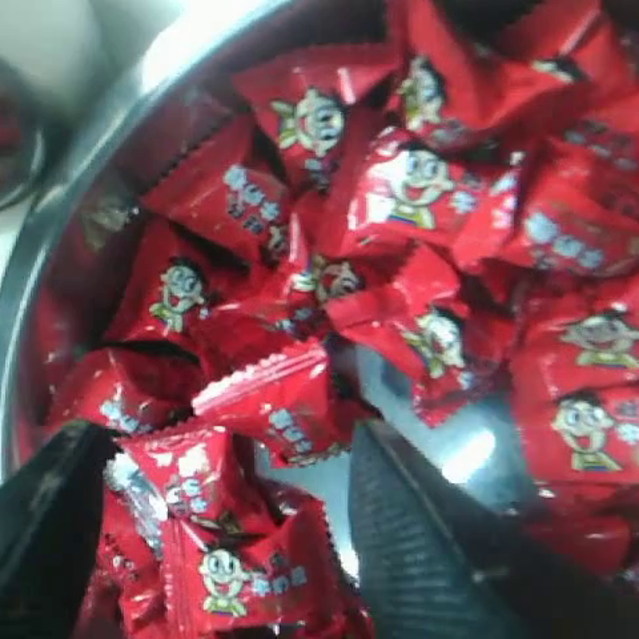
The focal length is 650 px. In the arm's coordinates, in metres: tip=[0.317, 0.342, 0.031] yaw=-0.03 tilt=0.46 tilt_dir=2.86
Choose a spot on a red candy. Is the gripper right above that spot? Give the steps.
Red candy: pixel (302, 92)
Going straight down, the gripper lands at: (267, 423)
Gap right in the image ~ 0.005 m
Gap up in the image ~ 0.067 m
Image right, in the arm's axes = (cos(yaw), sin(yaw)) = (cos(-0.03), sin(-0.03)) = (1.000, -0.030)
Image up, in the arm's axes = (-sin(yaw), cos(yaw)) = (0.030, 1.000)
Move = gap right * image right + gap up * image up = 0.005 * (1.000, -0.030) + 0.067 * (0.030, 1.000) = (0.007, 0.067) m
New position = tip + move = (0.317, 0.342) + (0.007, 0.067) = (0.324, 0.409) m
Distance to move = sqrt(0.007**2 + 0.067**2) = 0.067 m
Lined up (within 0.02 m)? 0.067 >= 0.02, so no
